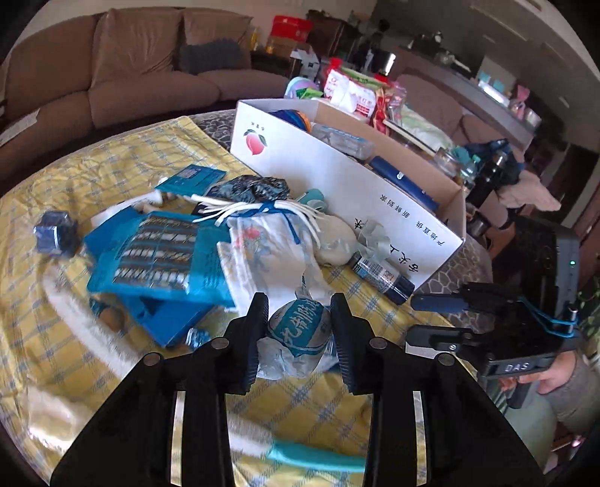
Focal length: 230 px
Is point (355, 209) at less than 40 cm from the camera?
yes

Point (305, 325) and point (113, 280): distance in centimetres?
15.7 cm

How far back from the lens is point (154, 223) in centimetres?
19.4 cm

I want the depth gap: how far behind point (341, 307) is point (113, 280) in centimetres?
3.8 cm

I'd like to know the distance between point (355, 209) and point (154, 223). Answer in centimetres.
24.3 cm

